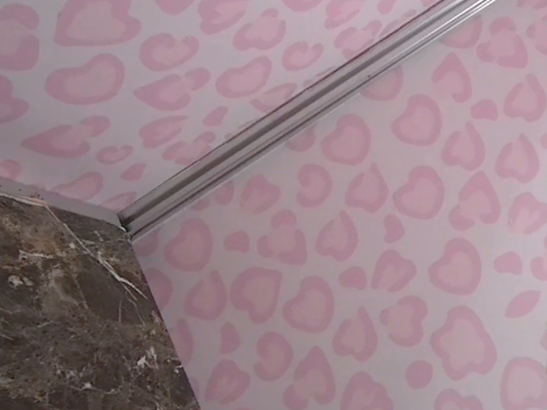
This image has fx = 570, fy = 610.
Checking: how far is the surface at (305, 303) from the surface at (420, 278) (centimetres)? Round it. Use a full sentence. Between the surface at (305, 303) and the surface at (420, 278), the distance is 16 cm.
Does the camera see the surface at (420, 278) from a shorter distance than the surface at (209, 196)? Yes.
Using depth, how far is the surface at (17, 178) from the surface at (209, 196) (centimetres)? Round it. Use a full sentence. The actual distance between the surface at (17, 178) and the surface at (209, 196) is close to 24 cm.
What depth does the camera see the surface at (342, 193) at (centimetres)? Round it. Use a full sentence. The picture puts the surface at (342, 193) at a depth of 81 cm.
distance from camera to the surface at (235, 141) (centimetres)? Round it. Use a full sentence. The depth of the surface at (235, 141) is 85 cm.
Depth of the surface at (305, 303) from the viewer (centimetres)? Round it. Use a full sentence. The distance between the lens and the surface at (305, 303) is 81 cm.
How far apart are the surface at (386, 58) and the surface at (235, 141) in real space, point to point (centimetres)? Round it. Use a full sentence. In the real scene, the surface at (386, 58) and the surface at (235, 141) are separated by 24 cm, point to point.
